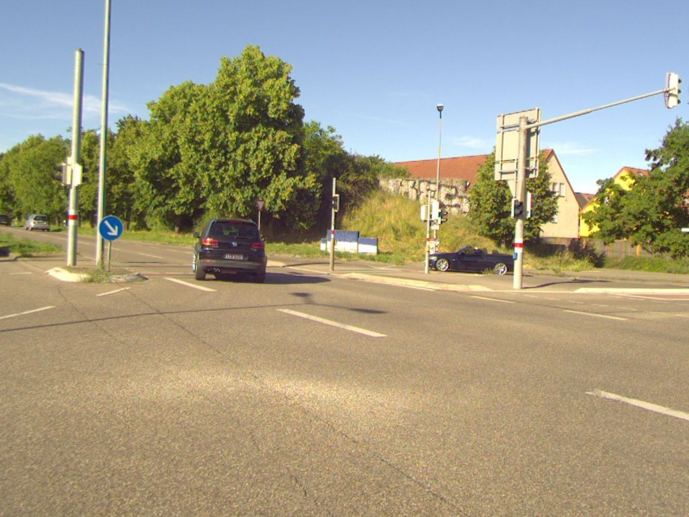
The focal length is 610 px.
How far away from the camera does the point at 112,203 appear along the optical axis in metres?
65.3

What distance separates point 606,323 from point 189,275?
10383 millimetres

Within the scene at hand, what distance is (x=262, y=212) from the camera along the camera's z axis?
4356 centimetres

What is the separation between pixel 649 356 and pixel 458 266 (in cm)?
2101

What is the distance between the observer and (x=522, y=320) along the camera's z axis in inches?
459

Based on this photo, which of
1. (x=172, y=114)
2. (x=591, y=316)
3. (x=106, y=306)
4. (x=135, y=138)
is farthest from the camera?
(x=135, y=138)

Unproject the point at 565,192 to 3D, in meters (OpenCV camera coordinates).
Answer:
(24.03, -6.97, 66.04)

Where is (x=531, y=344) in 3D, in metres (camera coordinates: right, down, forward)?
(2.75, 1.20, 9.03)

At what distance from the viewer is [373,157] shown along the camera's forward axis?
1933 inches

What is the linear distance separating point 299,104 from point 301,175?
16.4ft

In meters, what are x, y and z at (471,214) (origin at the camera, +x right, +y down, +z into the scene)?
(8.05, -2.69, 38.50)

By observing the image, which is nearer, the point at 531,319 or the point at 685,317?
the point at 531,319

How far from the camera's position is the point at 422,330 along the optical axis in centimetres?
952

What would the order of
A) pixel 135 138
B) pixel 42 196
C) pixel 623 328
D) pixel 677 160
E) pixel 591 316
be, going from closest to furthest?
1. pixel 623 328
2. pixel 591 316
3. pixel 677 160
4. pixel 135 138
5. pixel 42 196

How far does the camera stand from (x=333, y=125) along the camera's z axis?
5099 centimetres

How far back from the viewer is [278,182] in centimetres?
3670

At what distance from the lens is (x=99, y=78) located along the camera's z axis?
49.6 feet

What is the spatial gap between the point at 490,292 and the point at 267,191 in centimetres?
2299

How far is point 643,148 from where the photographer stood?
40665 mm

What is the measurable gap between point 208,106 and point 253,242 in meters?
24.3

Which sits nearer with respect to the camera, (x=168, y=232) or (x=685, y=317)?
(x=685, y=317)

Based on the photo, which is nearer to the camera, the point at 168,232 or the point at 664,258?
the point at 664,258

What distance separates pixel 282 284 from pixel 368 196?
27.9 m
